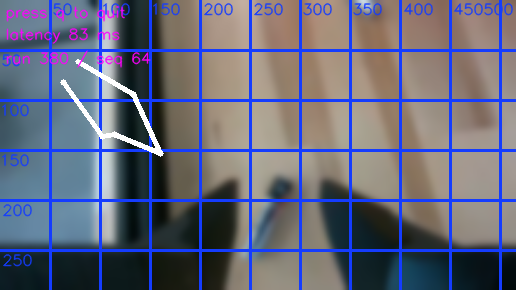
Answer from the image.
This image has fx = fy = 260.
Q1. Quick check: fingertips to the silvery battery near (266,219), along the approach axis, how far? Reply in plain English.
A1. Still 1.5 centimetres.

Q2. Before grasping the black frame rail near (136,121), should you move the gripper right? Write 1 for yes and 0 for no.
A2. 0

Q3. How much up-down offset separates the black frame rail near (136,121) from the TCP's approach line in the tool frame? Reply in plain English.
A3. That's 1.9 centimetres up, gripper frame.

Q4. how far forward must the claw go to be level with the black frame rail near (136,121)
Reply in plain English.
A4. The black frame rail near (136,121) is 4.6 centimetres ahead.

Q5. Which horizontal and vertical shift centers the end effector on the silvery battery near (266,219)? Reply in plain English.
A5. It needs 0.7 centimetres left and 2.4 centimetres down.

